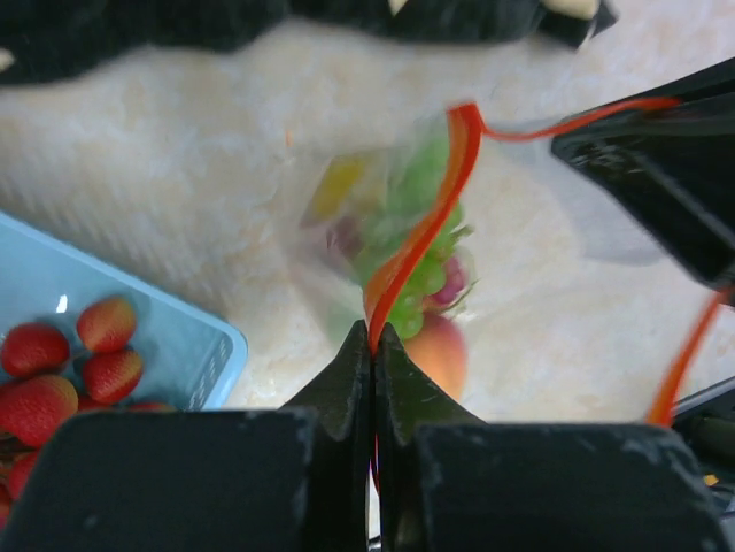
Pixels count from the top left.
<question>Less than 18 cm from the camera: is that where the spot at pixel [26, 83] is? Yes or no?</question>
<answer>No.</answer>
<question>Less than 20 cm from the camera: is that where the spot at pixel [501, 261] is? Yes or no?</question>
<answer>No.</answer>
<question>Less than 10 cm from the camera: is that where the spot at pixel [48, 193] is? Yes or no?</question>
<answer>No.</answer>
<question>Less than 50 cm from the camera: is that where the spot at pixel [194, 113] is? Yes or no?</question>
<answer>Yes.</answer>
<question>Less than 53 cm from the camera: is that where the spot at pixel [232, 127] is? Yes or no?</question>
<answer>Yes.</answer>
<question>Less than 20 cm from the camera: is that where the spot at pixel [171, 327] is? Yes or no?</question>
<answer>No.</answer>
